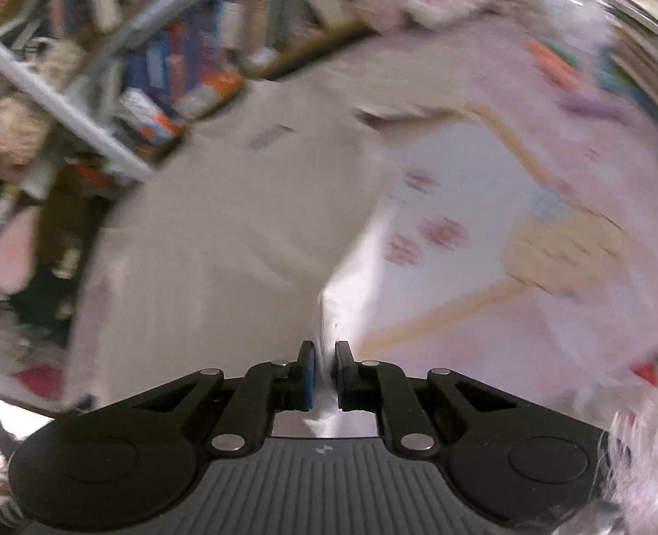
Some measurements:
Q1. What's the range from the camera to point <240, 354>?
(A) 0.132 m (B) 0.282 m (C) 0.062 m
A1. B

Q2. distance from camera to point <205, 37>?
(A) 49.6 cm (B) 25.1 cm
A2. A

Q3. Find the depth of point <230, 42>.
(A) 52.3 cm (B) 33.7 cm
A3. A

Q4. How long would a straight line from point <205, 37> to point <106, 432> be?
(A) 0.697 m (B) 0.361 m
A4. A

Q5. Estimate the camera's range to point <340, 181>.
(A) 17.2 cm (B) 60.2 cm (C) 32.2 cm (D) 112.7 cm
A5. C

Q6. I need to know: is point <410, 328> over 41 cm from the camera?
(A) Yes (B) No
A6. B

